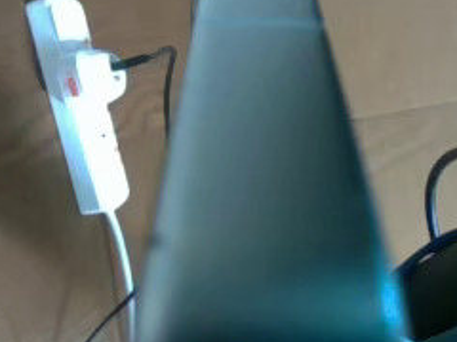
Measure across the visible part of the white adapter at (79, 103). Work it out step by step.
Actual span ≈ 6.8 cm
Opposite edges: (53, 111), (125, 91)
Apparent span = √((125 − 53)² + (111 − 91)²) = 75 px
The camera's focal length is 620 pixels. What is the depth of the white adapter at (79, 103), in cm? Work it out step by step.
Depth = focal length × actual span ÷ apparent span = 620 × 6.8 ÷ 75 = 56.2 cm
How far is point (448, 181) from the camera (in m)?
0.867
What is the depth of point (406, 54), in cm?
86.4
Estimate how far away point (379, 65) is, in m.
0.882
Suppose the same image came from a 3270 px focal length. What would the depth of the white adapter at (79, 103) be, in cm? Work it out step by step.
Depth = focal length × actual span ÷ apparent span = 3270 × 6.8 ÷ 75 = 296.5 cm
